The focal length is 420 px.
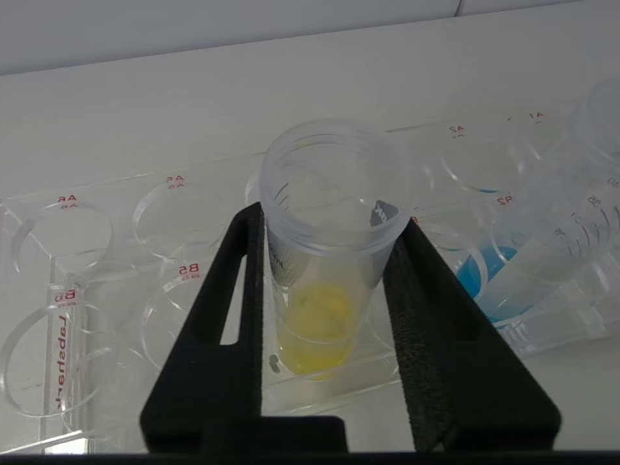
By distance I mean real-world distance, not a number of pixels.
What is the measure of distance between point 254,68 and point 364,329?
0.650 feet

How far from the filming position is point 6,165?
23.1 centimetres

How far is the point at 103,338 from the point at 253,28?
237 millimetres

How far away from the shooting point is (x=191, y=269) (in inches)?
8.00

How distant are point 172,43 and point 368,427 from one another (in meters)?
0.277

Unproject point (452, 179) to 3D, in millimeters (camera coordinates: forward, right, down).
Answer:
(248, 83, -31)

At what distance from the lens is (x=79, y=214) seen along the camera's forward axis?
0.217 meters

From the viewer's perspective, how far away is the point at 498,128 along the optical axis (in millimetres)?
276

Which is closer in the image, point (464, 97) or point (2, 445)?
point (2, 445)

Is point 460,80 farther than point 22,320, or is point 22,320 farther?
point 460,80

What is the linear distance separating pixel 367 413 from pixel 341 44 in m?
0.256

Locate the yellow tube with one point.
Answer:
(323, 258)

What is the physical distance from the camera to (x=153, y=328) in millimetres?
185

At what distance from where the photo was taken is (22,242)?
20.6cm

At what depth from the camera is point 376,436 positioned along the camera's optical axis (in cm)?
17.3

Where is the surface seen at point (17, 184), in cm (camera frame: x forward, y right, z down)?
(22.4, -16.5, -2.7)

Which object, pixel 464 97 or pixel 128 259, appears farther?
pixel 464 97

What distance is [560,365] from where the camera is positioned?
19.6cm
